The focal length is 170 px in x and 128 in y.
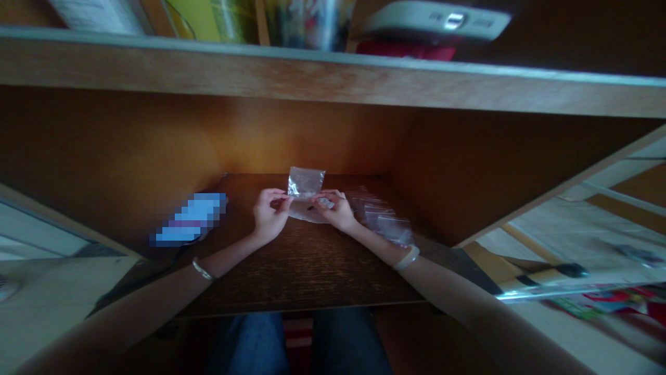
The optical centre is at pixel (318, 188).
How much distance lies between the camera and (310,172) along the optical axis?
0.34 m

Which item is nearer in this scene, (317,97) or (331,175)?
(317,97)

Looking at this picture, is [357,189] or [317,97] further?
[357,189]

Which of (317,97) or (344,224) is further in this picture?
(344,224)

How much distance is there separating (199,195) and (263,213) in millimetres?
166

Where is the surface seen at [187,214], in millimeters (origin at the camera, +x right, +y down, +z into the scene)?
(-254, 67, 323)

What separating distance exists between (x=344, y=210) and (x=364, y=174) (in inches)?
12.55

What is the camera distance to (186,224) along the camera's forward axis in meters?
0.32

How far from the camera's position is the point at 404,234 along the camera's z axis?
1.164 ft

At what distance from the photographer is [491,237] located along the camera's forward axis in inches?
19.40

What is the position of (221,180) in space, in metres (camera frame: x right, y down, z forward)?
(-0.311, -0.037, 0.537)

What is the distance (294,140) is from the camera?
496mm

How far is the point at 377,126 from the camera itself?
475 mm

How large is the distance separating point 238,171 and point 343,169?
0.35 meters

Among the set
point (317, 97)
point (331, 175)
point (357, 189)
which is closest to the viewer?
point (317, 97)

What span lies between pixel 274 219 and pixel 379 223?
0.23 m

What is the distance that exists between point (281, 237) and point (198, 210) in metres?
0.19

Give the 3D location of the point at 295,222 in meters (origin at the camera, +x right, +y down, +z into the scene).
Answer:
(-0.050, 0.102, 0.377)

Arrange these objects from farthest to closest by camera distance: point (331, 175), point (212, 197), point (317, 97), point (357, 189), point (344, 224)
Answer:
point (331, 175) > point (357, 189) > point (212, 197) > point (344, 224) > point (317, 97)

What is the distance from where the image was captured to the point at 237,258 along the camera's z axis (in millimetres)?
267

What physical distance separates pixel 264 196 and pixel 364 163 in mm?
379

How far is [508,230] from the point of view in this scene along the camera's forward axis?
0.41 metres

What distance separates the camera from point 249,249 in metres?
0.28
